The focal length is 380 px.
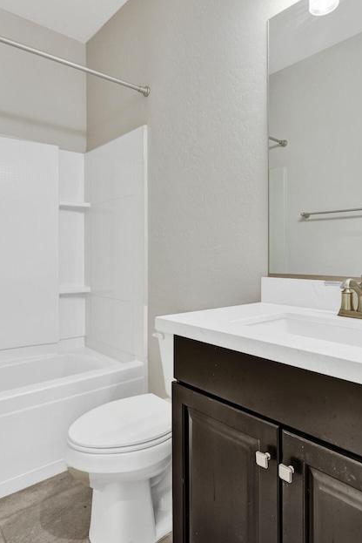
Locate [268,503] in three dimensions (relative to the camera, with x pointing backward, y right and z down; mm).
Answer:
(-896, 194, 516)

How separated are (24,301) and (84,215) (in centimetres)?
75

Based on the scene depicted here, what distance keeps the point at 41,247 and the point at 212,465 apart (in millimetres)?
1831

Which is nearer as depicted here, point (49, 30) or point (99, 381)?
point (99, 381)

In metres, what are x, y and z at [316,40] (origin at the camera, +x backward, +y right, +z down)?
(-1.33, 0.48, -0.82)

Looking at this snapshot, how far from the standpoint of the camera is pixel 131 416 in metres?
1.59

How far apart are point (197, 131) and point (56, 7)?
1375 millimetres

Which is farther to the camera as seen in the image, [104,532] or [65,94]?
[65,94]

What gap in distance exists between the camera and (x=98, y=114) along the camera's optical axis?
8.41ft

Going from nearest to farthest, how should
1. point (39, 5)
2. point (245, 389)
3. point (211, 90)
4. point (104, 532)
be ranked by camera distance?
point (245, 389) < point (104, 532) < point (211, 90) < point (39, 5)

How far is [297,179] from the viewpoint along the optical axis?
1425mm

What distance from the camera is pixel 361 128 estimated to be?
1.23 meters

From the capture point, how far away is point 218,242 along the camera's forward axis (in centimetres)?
174

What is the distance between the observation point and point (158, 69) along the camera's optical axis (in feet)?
6.62

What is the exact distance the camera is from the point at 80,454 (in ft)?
4.43

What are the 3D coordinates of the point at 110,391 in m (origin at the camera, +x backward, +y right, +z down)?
(-2.06, -0.38, 0.64)

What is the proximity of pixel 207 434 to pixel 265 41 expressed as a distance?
1440 mm

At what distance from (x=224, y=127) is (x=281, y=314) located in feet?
2.90

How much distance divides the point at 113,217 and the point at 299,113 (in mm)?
1378

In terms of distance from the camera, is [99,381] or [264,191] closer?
[264,191]

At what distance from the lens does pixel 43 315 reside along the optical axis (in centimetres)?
245

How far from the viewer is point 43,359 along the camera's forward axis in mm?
2395

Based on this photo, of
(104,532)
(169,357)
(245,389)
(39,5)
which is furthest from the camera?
(39,5)
